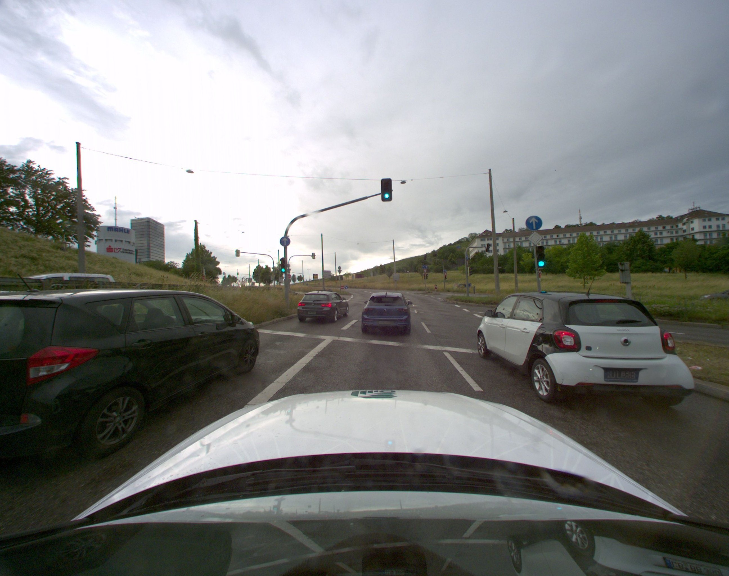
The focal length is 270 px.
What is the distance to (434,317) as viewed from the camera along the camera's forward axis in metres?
14.8

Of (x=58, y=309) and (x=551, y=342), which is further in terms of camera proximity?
(x=551, y=342)

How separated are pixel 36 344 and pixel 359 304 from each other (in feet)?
70.5

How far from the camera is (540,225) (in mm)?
10427

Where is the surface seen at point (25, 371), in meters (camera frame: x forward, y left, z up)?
(2.12, 2.67, -0.66)

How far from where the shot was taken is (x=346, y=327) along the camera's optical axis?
35.9 ft

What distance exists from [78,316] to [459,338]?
8404mm

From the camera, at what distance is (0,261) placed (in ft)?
61.5

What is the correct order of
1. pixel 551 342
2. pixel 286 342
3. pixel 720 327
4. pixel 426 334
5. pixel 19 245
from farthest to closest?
pixel 19 245 → pixel 720 327 → pixel 426 334 → pixel 286 342 → pixel 551 342

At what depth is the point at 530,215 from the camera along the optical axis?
1054 cm

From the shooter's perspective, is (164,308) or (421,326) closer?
(164,308)

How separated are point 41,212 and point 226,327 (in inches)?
1857

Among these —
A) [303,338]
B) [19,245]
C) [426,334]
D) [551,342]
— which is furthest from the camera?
[19,245]

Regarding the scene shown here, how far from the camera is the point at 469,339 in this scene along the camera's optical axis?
332 inches

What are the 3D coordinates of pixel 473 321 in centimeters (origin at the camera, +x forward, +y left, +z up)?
(1328, -507, -168)

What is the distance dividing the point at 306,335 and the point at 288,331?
1.05 metres

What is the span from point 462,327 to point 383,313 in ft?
13.0

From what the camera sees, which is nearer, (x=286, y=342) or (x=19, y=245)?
(x=286, y=342)

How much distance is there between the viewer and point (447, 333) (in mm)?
9648

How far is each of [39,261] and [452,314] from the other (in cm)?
3278

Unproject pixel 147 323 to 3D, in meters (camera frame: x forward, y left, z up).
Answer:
(3.39, 2.76, -0.45)

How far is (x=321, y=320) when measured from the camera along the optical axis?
11956mm

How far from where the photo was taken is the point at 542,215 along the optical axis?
34.1ft
